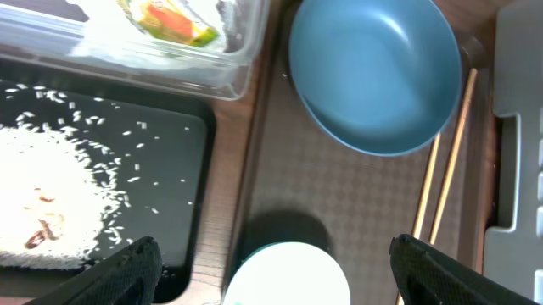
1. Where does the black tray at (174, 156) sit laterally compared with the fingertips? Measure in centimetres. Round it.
It's 10 centimetres left.
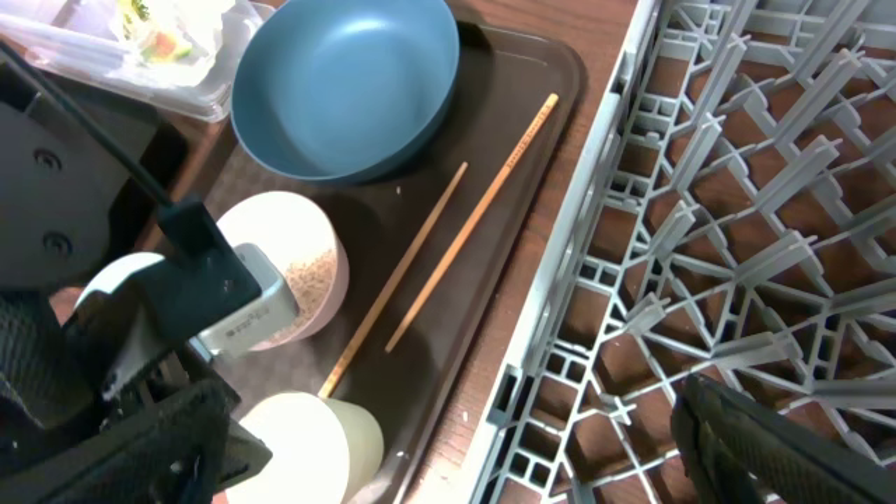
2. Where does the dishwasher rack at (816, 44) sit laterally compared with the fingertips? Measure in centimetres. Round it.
It's 24 centimetres right.
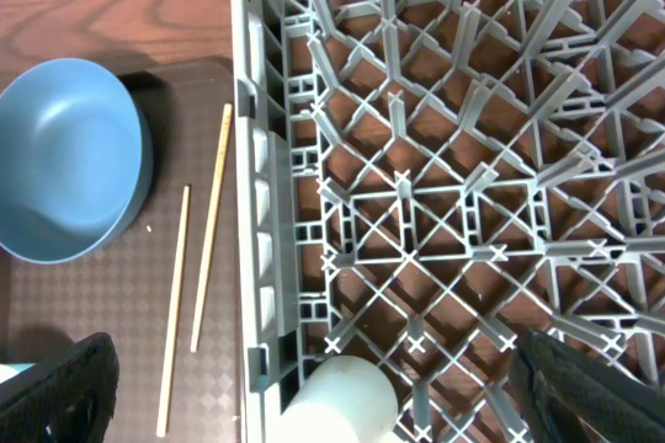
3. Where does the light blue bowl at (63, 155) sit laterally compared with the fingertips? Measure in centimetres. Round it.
It's 27 centimetres left.
